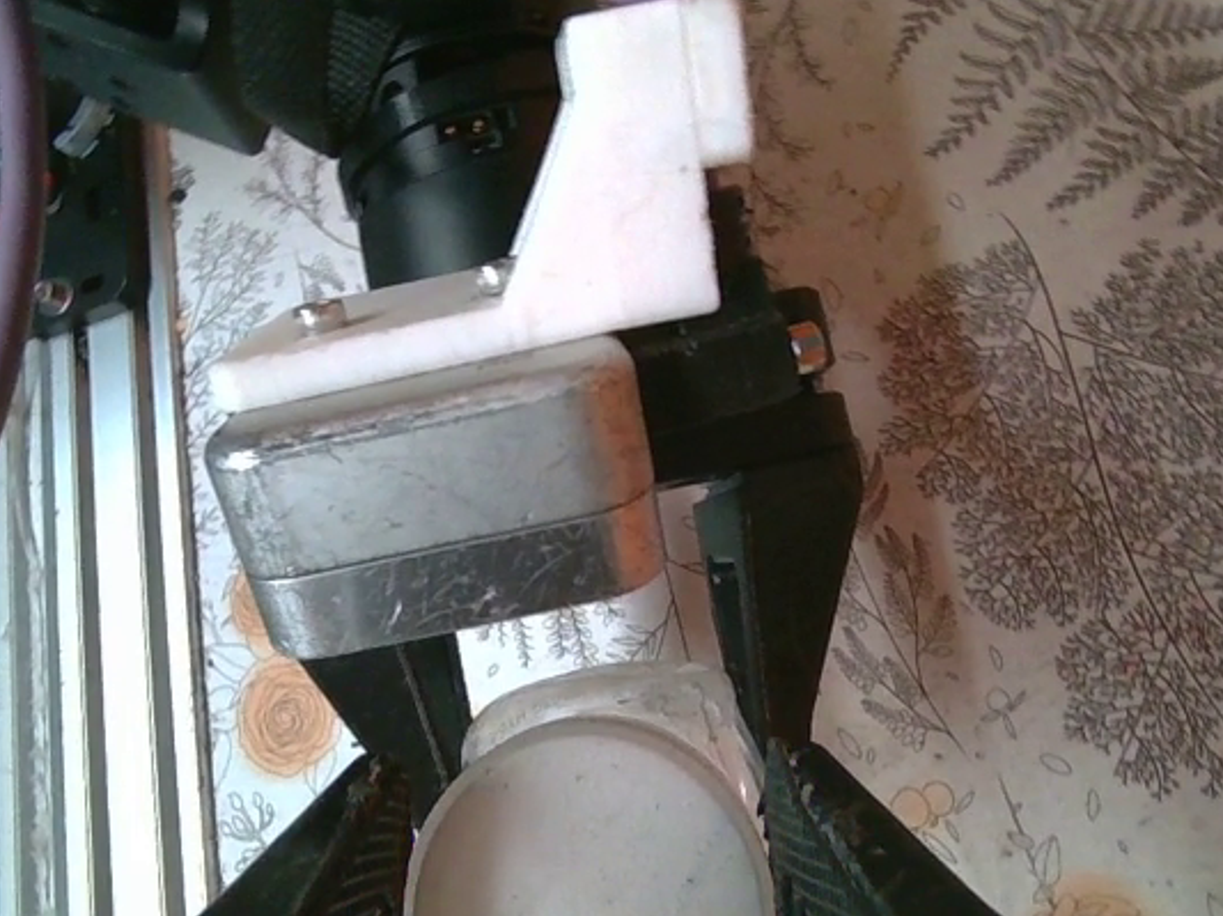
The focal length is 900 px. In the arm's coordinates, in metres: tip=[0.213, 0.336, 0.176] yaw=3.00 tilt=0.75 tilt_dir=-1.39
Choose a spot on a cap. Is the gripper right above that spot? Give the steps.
Cap: pixel (586, 910)
Spot straight below the gripper: (584, 792)
Gap right in the picture ≈ 0.001 m
Gap up in the picture ≈ -0.012 m
Picture right, in the arm's axes = (cos(yaw), sin(yaw)) = (cos(3.00), sin(3.00)) = (-0.990, 0.141)
Picture up, in the arm's axes = (-sin(yaw), cos(yaw)) = (-0.141, -0.990)
Move = gap right × picture right + gap up × picture up = 0.001 × (-0.990, 0.141) + (-0.012) × (-0.141, -0.990) = (0.001, 0.012) m
Target = tip + move = (0.213, 0.336) + (0.001, 0.012) = (0.214, 0.348) m
Length of the move = √(0.001² + 0.012²) = 0.012 m
Lined up (within 0.02 m)? 0.012 < 0.02, so yes
